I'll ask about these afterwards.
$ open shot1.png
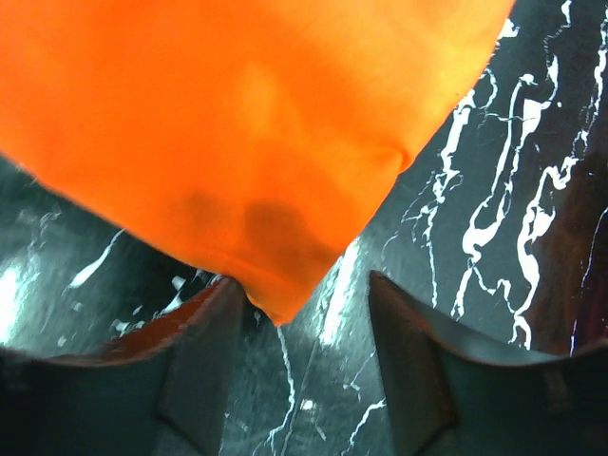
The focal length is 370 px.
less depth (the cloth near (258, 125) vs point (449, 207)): cloth near (258, 125)
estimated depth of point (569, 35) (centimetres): 21
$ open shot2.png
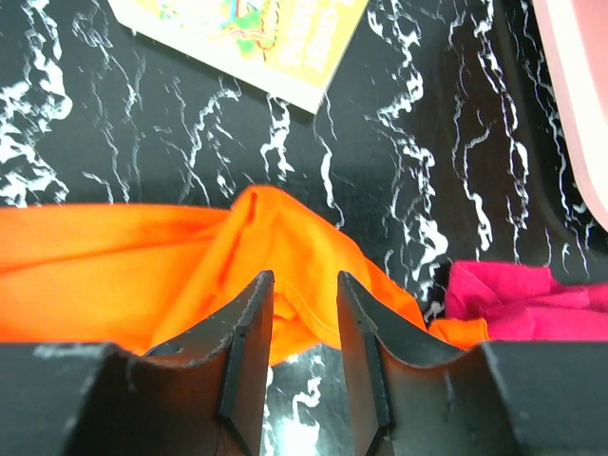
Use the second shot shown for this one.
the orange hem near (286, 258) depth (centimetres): 26
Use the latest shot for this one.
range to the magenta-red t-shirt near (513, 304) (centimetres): 29
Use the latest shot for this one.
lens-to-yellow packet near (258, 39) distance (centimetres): 31
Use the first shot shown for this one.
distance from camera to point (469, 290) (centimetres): 20
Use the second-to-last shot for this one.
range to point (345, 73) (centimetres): 13
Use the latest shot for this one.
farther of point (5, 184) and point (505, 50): point (505, 50)
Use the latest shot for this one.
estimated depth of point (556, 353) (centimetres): 3
